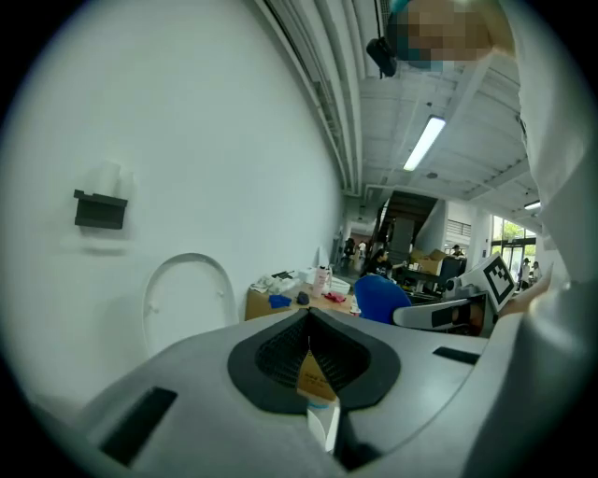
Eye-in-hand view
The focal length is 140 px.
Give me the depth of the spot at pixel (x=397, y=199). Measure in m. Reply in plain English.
In camera coordinates, the spot at pixel (x=397, y=199) has a depth of 3.35 m.

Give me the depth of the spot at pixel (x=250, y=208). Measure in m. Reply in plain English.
In camera coordinates, the spot at pixel (x=250, y=208) has a depth of 0.83 m.

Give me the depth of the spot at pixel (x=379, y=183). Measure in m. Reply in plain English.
In camera coordinates, the spot at pixel (x=379, y=183) has a depth of 2.91 m.

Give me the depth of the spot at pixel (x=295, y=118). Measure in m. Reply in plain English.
In camera coordinates, the spot at pixel (x=295, y=118) has a depth of 1.01 m.

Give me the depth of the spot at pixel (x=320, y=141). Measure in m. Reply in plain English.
In camera coordinates, the spot at pixel (x=320, y=141) has a depth of 1.61 m.

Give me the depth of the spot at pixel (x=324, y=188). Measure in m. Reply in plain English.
In camera coordinates, the spot at pixel (x=324, y=188) has a depth of 2.09 m.

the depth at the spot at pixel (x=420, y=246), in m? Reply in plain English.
The distance between the lens and the spot at pixel (x=420, y=246) is 3.44 m.

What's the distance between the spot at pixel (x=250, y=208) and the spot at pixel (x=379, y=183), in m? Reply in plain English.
The straight-line distance between the spot at pixel (x=250, y=208) and the spot at pixel (x=379, y=183) is 3.17 m.

